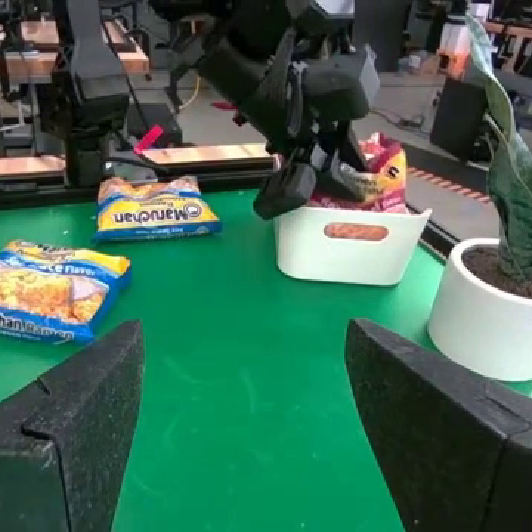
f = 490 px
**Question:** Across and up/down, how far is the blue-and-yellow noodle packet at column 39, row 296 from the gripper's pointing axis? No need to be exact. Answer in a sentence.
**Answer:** The in-plane displacement from the gripper axis to the blue-and-yellow noodle packet at column 39, row 296 amounts to 15 cm left and 10 cm down.

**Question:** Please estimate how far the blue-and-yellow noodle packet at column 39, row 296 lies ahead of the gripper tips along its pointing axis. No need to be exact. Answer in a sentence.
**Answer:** Moving straight along its axis, the tool tip reaches the level of the blue-and-yellow noodle packet at column 39, row 296 after 25 cm.

